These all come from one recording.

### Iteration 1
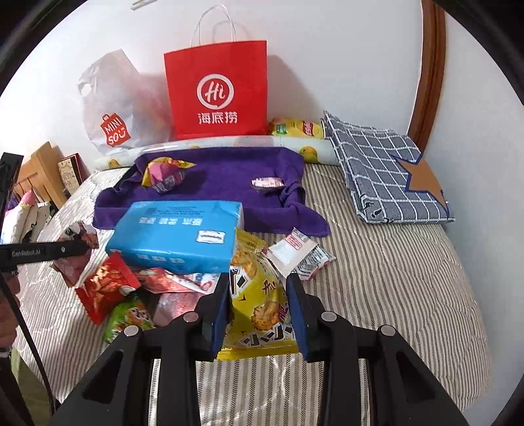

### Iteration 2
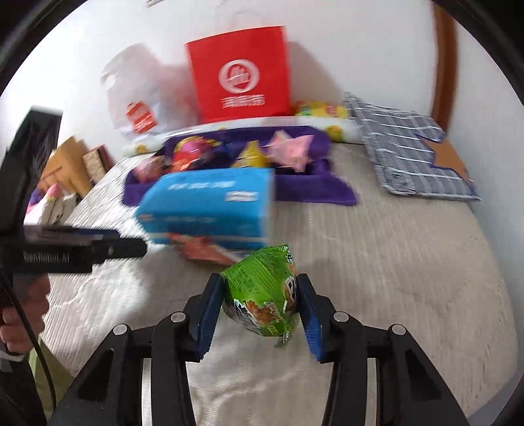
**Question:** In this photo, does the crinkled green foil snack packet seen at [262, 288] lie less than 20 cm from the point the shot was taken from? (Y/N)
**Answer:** Y

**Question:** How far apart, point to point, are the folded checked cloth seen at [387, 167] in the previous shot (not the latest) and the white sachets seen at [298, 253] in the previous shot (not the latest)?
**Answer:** 30.2 cm

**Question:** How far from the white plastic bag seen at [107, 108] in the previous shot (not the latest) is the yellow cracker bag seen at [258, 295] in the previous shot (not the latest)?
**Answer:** 54.3 cm

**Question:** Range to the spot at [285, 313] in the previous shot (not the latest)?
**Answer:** 10.6 cm

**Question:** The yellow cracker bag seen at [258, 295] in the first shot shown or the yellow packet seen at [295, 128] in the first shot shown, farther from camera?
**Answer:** the yellow packet

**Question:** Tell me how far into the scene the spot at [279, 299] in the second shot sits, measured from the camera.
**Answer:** 9.6 cm

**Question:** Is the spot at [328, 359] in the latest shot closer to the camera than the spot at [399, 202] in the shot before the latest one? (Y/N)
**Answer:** Y

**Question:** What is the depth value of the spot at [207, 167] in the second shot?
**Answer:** 35.2 cm

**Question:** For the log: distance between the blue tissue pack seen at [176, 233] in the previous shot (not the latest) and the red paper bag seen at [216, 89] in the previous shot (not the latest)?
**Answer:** 34.3 cm

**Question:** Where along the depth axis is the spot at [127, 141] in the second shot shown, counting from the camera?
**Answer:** 47.9 cm

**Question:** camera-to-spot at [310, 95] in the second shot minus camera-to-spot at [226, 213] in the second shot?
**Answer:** 27.3 cm

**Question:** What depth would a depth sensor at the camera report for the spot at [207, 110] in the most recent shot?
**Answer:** 43.6 cm

